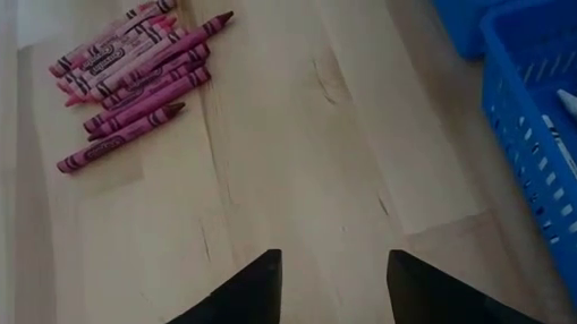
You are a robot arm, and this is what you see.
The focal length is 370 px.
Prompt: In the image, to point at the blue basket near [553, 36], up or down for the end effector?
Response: up

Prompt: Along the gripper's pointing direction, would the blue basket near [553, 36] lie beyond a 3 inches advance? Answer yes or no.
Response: yes

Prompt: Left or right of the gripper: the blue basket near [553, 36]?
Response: right

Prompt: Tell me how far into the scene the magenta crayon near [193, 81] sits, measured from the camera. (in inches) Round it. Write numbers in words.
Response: nine inches

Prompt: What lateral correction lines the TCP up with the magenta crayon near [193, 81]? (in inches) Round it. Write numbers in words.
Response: three inches to the left

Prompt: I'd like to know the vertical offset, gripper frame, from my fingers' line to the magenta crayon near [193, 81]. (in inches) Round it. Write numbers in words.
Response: two inches up

